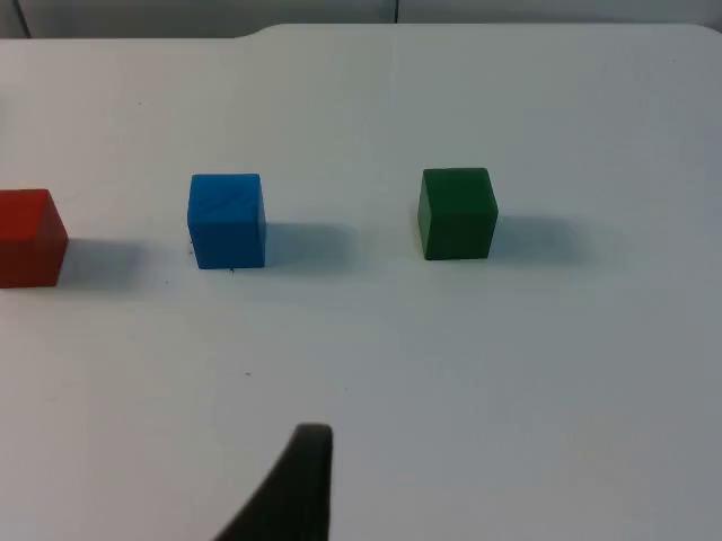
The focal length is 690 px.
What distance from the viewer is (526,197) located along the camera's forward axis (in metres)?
0.569

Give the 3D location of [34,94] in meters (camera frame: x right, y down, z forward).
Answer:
(-0.302, -0.182, 0.644)

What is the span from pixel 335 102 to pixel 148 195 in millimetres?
201

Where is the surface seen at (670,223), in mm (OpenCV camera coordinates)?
(247, -53, 552)

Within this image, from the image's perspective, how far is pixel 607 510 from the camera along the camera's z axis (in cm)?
39.8

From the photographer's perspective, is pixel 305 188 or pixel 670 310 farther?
pixel 305 188

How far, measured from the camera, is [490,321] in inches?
19.06

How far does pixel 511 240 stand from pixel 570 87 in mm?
226

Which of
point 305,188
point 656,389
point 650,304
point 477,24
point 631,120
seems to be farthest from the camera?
point 477,24

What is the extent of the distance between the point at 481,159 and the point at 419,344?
210 mm

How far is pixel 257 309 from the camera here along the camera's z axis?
486 mm

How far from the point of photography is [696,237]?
1.783 ft

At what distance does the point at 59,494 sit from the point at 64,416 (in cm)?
5.1

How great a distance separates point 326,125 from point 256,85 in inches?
3.60

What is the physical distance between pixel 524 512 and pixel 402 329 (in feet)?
0.472

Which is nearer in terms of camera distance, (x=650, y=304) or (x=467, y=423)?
(x=467, y=423)

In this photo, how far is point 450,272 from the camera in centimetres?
51.4

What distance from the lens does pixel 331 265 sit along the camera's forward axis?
1.689ft

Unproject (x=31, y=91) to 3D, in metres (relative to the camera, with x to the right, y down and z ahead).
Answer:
(-0.305, -0.185, 0.645)

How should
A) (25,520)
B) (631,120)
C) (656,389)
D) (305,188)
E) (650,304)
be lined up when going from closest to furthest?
1. (25,520)
2. (656,389)
3. (650,304)
4. (305,188)
5. (631,120)

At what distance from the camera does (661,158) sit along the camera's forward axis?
0.605 metres

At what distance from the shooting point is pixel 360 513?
1.286 feet

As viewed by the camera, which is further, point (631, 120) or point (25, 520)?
point (631, 120)
